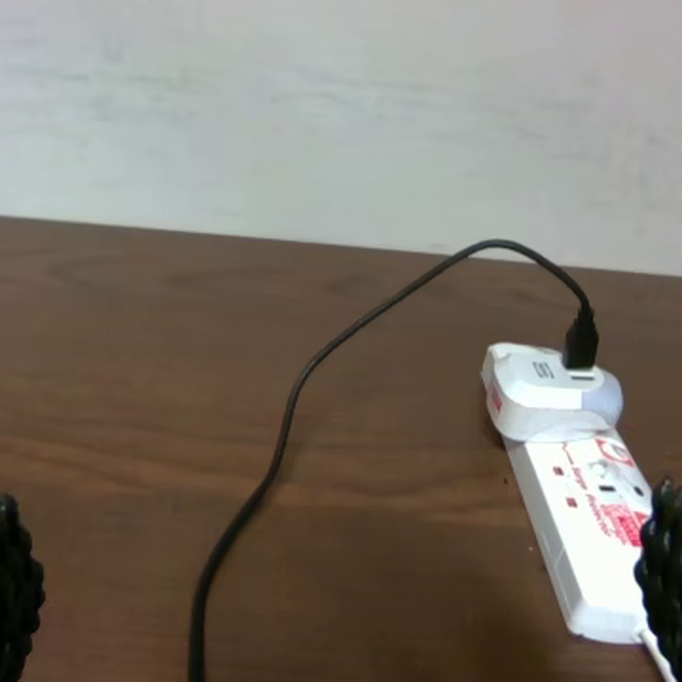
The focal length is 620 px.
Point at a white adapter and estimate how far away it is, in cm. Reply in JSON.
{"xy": [552, 406], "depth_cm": 32.4}
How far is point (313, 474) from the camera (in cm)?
33.7
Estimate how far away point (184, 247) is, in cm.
58.6
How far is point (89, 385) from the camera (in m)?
0.391
